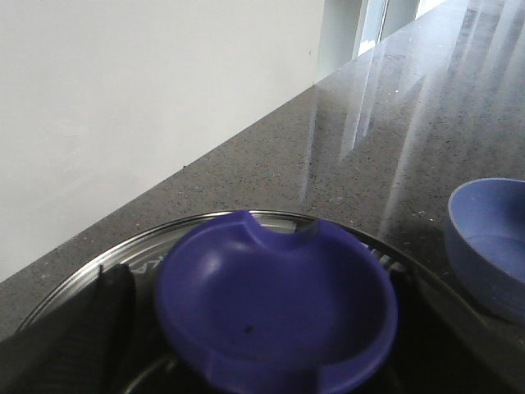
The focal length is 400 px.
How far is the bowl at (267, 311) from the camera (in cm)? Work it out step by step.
Physical span ≈ 5.6 cm
Edge pixels: (156, 302), (395, 302)
Apparent span = 395 - 156 = 239 px
Depth = focal length * physical span / apparent span = 400 * 5.6 / 239 = 9.4 cm
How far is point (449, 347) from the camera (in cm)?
8.8
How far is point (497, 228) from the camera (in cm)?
38.8
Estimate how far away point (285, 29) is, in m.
0.569
